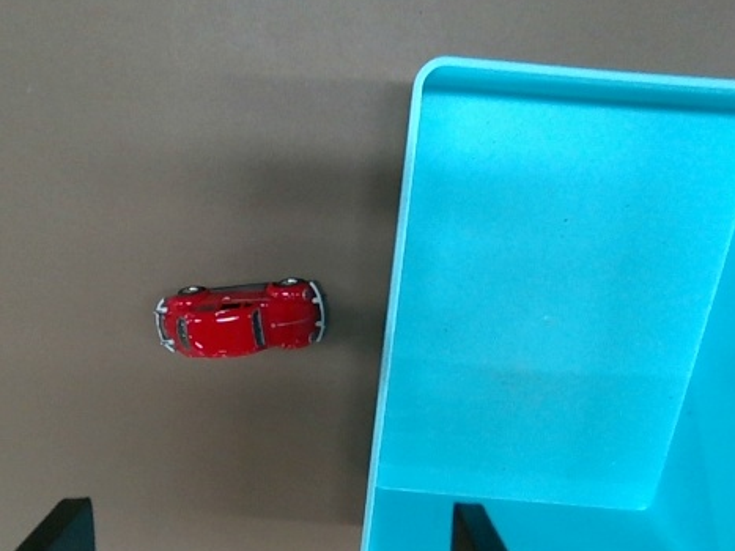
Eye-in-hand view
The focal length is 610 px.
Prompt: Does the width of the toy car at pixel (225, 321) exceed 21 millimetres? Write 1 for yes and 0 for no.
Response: 1

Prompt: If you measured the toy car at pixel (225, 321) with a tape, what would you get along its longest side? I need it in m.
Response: 0.116 metres

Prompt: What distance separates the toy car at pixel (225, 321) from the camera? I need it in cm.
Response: 39.5 centimetres

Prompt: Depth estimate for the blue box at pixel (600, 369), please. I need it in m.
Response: 0.431 metres

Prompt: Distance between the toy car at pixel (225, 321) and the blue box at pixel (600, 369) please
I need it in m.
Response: 0.265 metres

